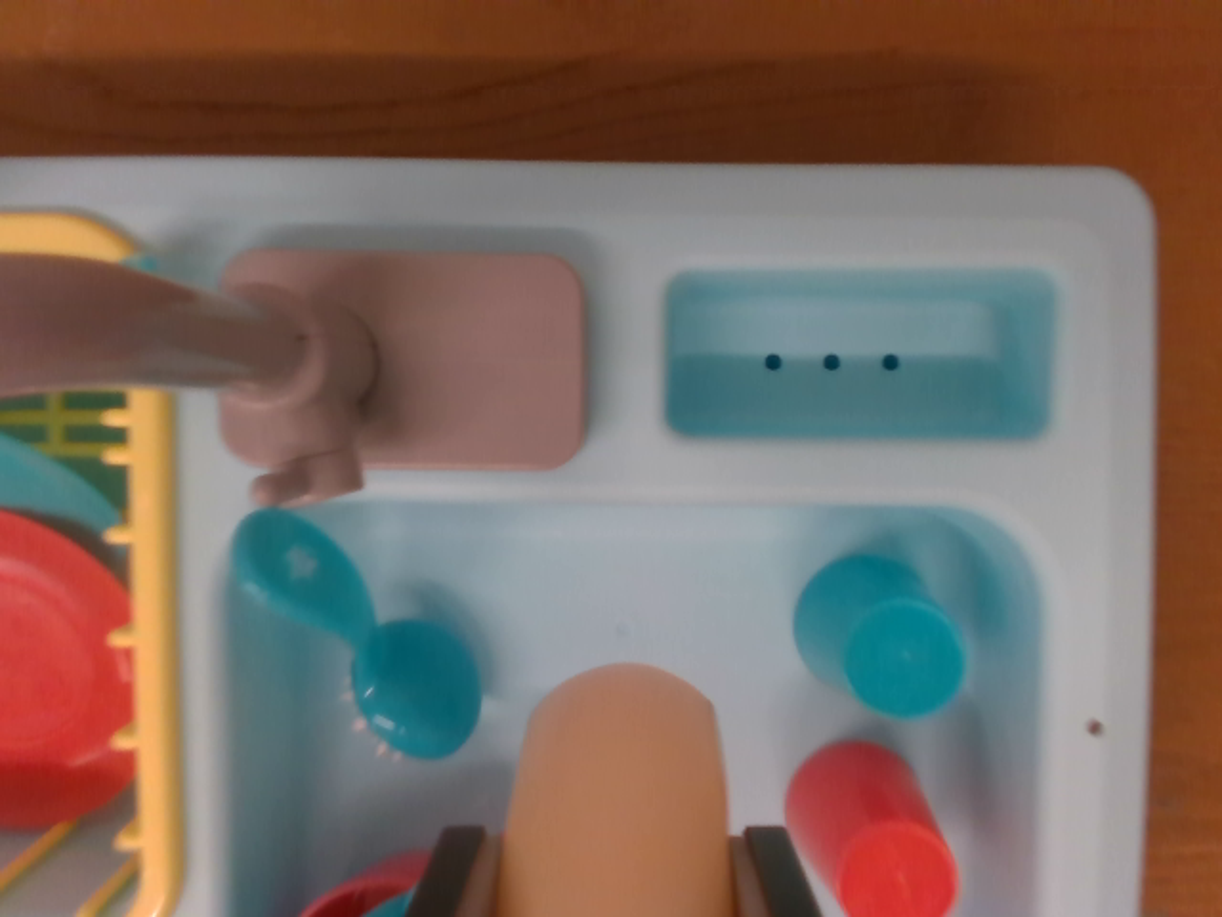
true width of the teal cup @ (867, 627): 3.3 cm
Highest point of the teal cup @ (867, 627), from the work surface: 9.6 cm
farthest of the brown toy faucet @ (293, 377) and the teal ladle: The teal ladle
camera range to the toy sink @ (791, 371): 32.0 cm
